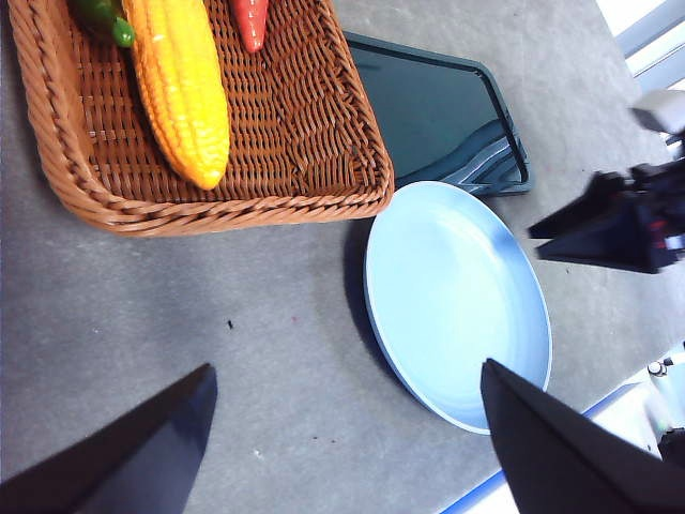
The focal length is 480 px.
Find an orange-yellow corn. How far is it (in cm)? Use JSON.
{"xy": [183, 90], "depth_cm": 26.1}
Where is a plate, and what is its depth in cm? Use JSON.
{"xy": [461, 290], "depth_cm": 41.8}
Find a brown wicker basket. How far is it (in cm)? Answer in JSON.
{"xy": [268, 160], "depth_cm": 33.7}
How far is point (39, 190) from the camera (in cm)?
25.6
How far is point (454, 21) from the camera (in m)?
0.59
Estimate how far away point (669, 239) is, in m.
0.34
